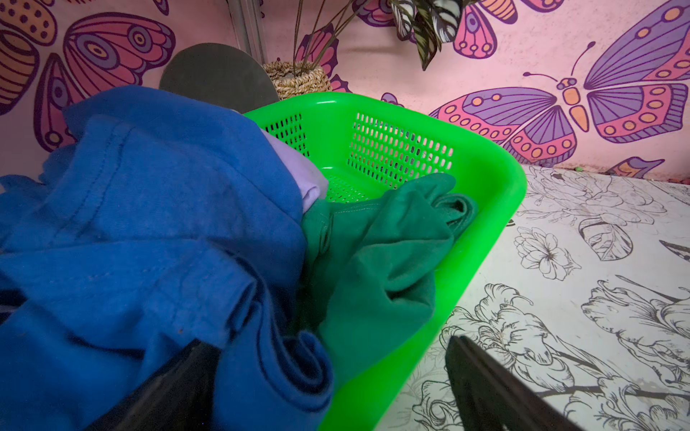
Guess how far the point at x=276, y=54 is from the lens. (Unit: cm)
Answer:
41.5 centimetres
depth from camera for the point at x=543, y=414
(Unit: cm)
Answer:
5.8 centimetres
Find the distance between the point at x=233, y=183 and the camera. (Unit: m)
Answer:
0.153 metres
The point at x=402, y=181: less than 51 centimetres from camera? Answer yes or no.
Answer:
yes
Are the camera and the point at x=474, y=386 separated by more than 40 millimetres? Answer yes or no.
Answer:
yes
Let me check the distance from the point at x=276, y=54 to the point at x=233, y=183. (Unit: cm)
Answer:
35.4 centimetres
